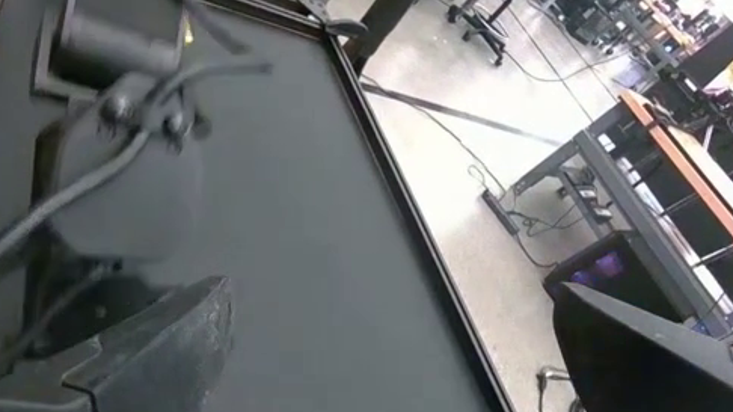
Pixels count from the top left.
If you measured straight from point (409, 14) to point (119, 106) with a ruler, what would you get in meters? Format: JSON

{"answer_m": 3.96}

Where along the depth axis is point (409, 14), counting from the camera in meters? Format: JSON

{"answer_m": 3.85}

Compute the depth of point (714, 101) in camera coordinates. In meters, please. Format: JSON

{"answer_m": 2.84}

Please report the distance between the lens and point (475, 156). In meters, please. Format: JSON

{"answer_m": 3.05}

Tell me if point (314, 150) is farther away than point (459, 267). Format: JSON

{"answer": false}

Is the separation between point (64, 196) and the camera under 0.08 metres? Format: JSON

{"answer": false}

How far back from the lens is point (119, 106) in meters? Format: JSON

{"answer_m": 0.20}

